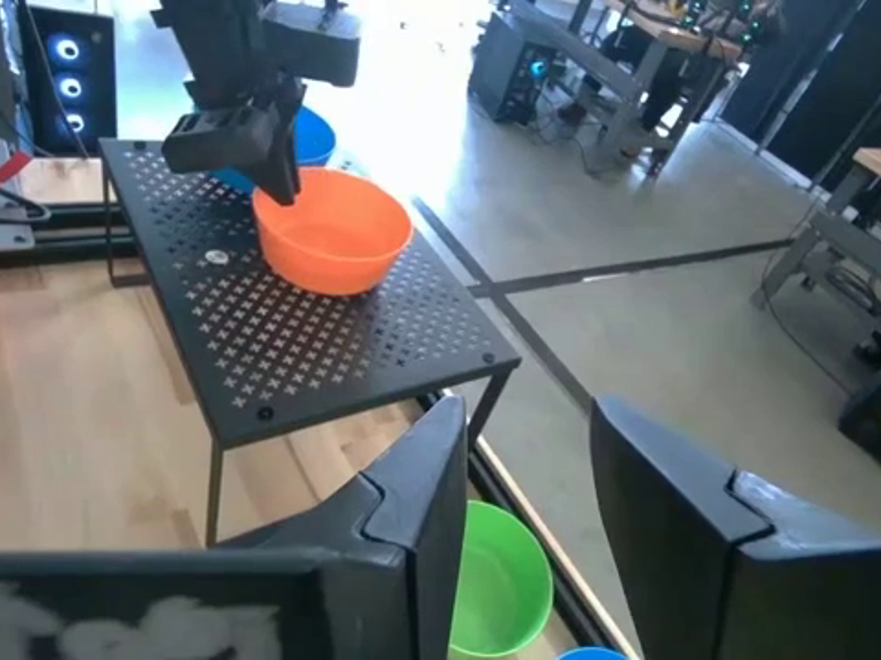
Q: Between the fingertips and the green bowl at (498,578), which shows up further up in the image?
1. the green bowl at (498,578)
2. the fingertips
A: 2
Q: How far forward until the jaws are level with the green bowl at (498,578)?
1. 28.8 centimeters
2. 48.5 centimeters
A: 1
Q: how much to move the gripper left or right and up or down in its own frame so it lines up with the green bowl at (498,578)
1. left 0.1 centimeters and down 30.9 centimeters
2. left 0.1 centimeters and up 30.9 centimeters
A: 1
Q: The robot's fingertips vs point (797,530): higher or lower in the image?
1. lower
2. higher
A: 2
